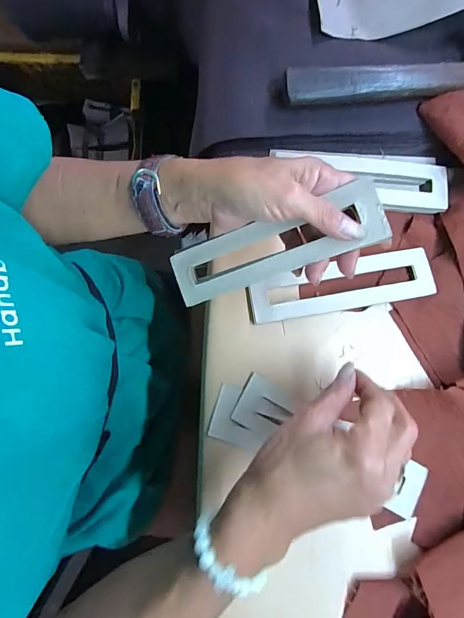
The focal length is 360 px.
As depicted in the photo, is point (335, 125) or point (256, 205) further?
point (335, 125)

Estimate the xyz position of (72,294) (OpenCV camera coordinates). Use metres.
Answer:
(-0.114, -0.014, 0.262)

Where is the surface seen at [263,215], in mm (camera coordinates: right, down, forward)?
(20, -59, 213)

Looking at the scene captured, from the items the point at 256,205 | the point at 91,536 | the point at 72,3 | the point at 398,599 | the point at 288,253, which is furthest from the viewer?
the point at 72,3

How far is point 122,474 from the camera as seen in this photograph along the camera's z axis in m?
0.40

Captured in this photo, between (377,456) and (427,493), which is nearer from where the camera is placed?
(377,456)

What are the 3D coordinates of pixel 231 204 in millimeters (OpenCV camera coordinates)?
(0, -68, 216)

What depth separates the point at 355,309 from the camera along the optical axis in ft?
1.02

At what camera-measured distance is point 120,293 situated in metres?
0.40

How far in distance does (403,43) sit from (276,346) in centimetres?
31.0

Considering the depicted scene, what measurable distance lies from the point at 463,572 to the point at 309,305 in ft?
0.70

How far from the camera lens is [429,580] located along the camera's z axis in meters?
0.28

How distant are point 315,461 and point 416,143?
0.29 metres

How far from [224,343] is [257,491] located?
0.12m

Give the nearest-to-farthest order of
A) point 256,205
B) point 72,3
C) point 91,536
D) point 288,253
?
point 256,205, point 288,253, point 91,536, point 72,3

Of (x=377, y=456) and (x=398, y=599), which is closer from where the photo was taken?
(x=377, y=456)

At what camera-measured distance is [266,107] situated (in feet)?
1.02

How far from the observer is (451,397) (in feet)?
0.94

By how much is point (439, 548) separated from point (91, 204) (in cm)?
35.8

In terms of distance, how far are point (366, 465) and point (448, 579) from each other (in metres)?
0.14

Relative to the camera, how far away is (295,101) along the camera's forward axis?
0.952ft

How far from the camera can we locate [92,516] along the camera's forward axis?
0.39 m

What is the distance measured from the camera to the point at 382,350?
313 mm
